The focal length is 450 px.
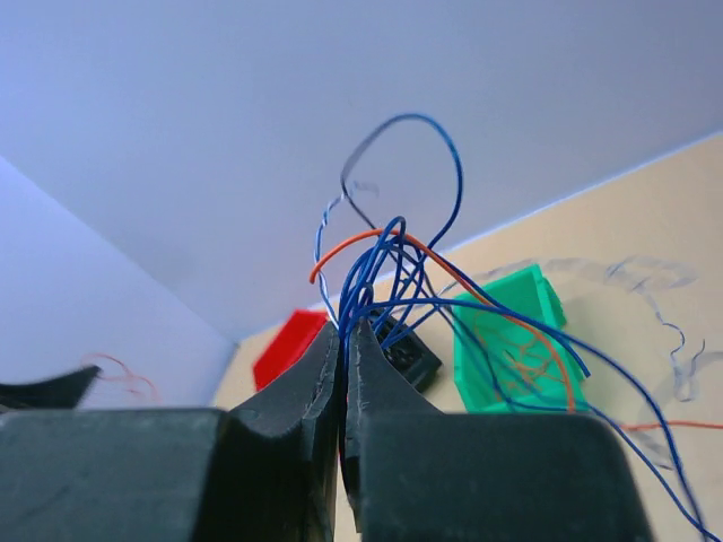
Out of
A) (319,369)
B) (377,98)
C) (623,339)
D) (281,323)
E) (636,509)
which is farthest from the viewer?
(281,323)

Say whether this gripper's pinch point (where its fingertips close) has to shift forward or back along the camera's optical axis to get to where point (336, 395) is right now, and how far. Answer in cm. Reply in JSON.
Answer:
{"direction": "back", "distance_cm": 6.3}

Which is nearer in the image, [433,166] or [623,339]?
[623,339]

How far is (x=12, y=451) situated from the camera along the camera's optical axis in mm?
32

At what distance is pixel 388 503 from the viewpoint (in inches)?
1.17

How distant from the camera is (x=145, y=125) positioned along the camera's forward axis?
800 millimetres

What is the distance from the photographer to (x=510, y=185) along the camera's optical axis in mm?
743

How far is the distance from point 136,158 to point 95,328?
354 mm

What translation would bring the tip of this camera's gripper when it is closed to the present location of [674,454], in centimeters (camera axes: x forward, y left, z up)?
(23.6, -27.7, -13.8)

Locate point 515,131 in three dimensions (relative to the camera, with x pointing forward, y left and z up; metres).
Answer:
(0.682, -0.233, 0.219)

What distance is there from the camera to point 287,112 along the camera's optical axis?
0.734 meters

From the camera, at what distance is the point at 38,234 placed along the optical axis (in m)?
0.879

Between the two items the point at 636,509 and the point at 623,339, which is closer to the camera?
the point at 636,509

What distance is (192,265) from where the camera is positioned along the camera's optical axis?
1.022 metres

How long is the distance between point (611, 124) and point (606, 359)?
370 millimetres

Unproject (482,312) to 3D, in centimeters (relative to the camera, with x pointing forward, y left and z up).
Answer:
(59.4, -15.9, -5.1)

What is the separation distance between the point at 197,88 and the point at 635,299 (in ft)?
2.354

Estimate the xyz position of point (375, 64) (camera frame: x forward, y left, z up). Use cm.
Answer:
(65.8, -1.8, 31.0)

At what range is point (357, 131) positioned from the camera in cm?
73.3

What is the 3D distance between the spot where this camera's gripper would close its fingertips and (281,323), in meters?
0.936

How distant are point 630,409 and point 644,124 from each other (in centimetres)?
43.0

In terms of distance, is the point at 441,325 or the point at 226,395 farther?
the point at 226,395

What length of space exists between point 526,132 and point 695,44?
0.223 metres

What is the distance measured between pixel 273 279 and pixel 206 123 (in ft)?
1.196

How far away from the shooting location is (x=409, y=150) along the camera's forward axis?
2.419ft

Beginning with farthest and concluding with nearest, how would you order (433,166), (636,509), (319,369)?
(433,166) > (319,369) > (636,509)

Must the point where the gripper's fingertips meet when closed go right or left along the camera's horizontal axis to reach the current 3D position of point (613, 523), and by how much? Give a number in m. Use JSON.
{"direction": "right", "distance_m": 0.022}
